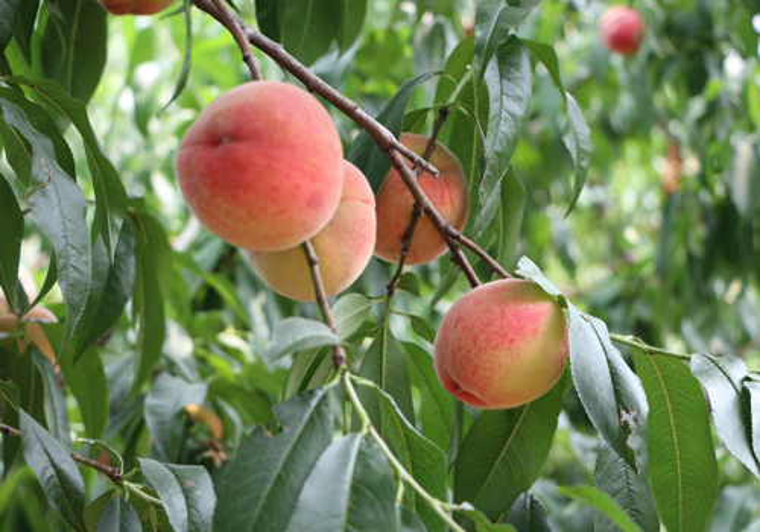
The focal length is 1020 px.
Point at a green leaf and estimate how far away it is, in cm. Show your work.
Location: (503, 120)
Edges: (476, 237), (517, 38)
Span in the image = √((517 − 476)² + (237 − 38)²) = 203 px
Physical span ≈ 10.2 cm
Distance from the camera = focal length × physical span ÷ span in the image = 1020 × 10.2 ÷ 203 = 51.3 cm
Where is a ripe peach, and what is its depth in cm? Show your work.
Location: (262, 166)
Edges: (251, 248), (274, 82)
Span in the image = √((274 − 251)² + (248 − 82)²) = 168 px
Physical span ≈ 7.1 cm
Distance from the camera = focal length × physical span ÷ span in the image = 1020 × 7.1 ÷ 168 = 43.1 cm
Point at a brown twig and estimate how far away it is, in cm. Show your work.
Location: (323, 301)
Edges: (306, 240), (342, 367)
Span in the image = √((342 − 306)² + (367 − 240)²) = 132 px
Physical span ≈ 5.7 cm
Distance from the camera = focal length × physical span ÷ span in the image = 1020 × 5.7 ÷ 132 = 44.0 cm
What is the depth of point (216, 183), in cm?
43.2
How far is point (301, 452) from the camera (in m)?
0.424
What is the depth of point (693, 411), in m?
0.512
